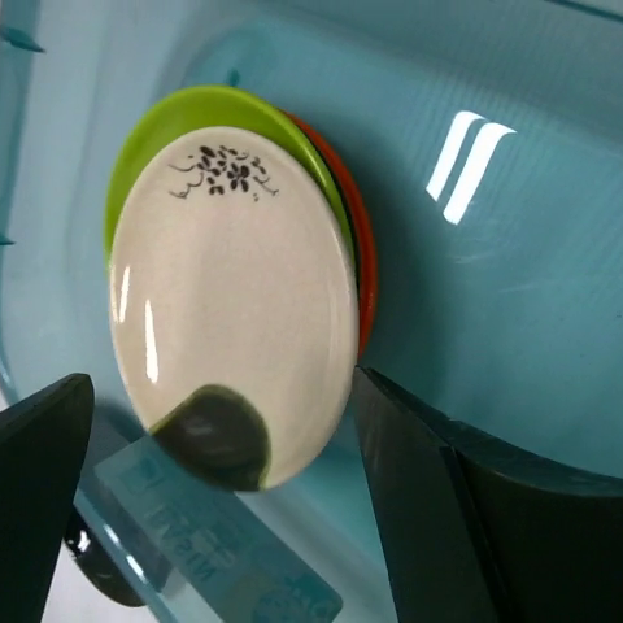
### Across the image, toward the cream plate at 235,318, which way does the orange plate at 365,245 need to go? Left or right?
left

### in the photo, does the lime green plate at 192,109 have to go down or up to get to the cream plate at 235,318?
down

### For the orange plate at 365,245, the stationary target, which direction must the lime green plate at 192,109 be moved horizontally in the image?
right

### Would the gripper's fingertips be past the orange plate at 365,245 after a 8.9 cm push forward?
yes

